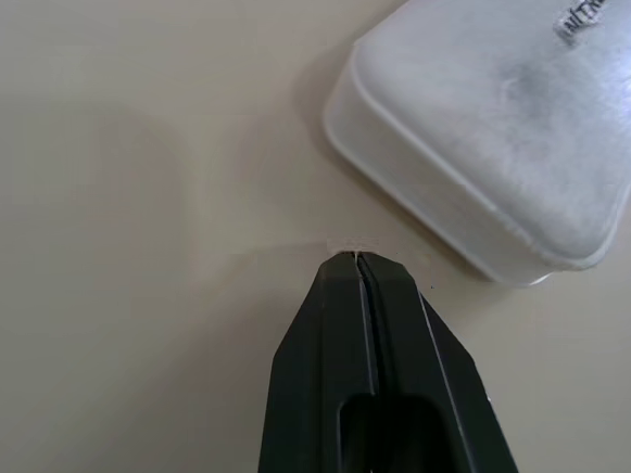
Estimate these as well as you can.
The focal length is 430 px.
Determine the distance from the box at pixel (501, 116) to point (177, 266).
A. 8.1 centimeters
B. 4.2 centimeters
A. 8.1 centimeters
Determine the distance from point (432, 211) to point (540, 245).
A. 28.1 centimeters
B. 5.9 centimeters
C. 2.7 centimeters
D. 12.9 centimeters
C. 2.7 centimeters
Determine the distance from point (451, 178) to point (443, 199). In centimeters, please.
0.9 centimeters
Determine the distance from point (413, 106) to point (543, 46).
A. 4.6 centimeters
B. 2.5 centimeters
A. 4.6 centimeters
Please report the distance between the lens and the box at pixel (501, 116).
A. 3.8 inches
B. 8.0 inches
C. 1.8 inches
A. 3.8 inches
